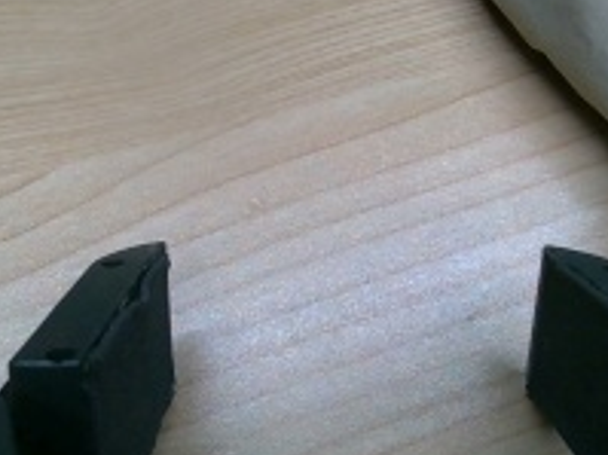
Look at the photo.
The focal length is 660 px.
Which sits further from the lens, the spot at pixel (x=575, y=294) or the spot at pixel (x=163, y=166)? the spot at pixel (x=163, y=166)
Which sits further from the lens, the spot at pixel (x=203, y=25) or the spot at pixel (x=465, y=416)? the spot at pixel (x=203, y=25)
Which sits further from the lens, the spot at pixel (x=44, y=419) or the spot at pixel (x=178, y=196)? the spot at pixel (x=178, y=196)
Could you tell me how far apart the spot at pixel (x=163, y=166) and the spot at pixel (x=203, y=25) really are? about 40 millimetres
